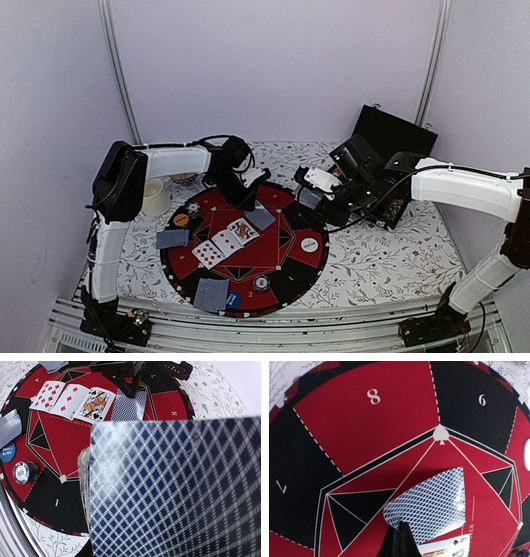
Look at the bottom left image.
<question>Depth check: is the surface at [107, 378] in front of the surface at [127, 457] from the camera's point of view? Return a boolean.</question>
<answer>False</answer>
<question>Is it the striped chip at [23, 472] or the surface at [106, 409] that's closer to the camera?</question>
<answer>Going with the striped chip at [23, 472].</answer>
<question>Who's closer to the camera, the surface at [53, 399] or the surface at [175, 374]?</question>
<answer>Closer: the surface at [175, 374]</answer>
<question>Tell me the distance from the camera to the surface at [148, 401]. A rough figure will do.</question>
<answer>Roughly 0.29 metres.</answer>
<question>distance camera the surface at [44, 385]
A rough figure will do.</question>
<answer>Maybe 0.26 metres.</answer>
